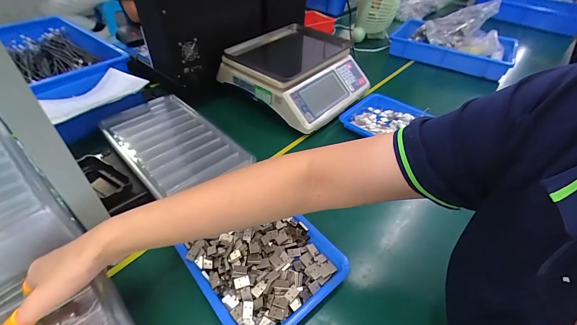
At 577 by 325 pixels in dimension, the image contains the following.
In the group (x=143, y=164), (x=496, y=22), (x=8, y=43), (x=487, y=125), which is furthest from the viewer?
(x=496, y=22)

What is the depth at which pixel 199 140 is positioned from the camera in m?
0.55

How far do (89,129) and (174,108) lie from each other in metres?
0.17

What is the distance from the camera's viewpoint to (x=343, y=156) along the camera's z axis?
0.988ft

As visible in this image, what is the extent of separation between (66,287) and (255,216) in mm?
182

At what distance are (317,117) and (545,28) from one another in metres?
1.25

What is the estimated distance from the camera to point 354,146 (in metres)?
0.31

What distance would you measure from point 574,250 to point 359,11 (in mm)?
1047

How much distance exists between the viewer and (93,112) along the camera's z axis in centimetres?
55.1

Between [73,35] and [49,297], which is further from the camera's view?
[73,35]

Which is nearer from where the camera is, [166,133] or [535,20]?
[166,133]

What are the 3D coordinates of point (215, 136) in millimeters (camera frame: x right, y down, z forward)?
(-143, -51, 555)

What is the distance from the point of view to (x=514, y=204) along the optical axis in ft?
0.69

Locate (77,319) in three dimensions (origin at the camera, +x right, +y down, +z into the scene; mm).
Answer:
(-206, 153, 276)

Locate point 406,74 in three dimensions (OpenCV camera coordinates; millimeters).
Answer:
(357, -266, 856)

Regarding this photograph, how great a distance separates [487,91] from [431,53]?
0.656 feet

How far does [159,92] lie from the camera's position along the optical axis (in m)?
0.75

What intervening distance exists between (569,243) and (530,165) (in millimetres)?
70

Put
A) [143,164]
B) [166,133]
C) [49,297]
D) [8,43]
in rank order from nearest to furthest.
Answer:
1. [49,297]
2. [143,164]
3. [166,133]
4. [8,43]

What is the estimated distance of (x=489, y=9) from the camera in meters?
0.79

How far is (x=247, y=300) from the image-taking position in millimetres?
345

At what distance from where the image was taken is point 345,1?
1.22 meters

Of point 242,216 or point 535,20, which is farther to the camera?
point 535,20
